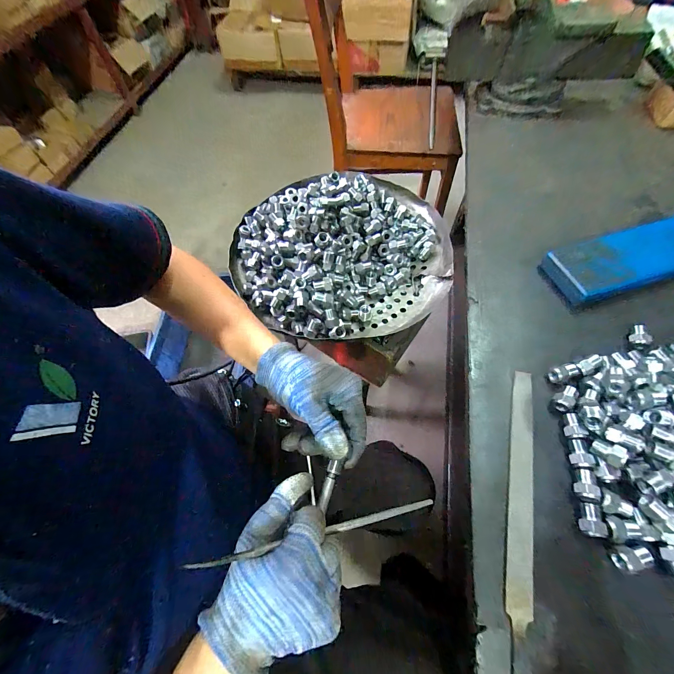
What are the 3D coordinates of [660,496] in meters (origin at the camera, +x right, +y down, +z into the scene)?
(0.322, 0.159, 0.308)

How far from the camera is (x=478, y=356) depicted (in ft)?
1.391

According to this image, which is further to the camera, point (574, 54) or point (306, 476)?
point (574, 54)

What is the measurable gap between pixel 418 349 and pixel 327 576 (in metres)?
0.919

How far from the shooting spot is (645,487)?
314 mm

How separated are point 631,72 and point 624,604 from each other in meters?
0.976

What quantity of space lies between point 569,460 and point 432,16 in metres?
2.655

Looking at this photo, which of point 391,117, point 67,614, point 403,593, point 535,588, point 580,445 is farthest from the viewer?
point 391,117

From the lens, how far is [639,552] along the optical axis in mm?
295

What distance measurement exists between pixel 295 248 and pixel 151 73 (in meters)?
2.447

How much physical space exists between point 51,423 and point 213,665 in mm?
197

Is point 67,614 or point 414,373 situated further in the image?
point 414,373

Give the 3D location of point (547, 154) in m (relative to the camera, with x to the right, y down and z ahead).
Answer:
(0.429, -0.373, 0.631)

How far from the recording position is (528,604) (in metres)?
0.286

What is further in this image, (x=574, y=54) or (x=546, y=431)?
(x=574, y=54)

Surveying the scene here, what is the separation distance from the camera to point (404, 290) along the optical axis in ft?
1.784

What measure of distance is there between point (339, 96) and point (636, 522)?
46.50 inches

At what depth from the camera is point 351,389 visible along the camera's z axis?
0.290 metres

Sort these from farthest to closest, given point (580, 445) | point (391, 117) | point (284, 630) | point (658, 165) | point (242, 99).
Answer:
point (242, 99), point (391, 117), point (658, 165), point (580, 445), point (284, 630)

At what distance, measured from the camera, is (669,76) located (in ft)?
2.157

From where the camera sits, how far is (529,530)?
0.319 metres

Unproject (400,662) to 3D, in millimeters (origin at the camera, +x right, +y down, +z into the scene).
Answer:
(69, 355, 337)

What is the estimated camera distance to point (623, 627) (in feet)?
0.883
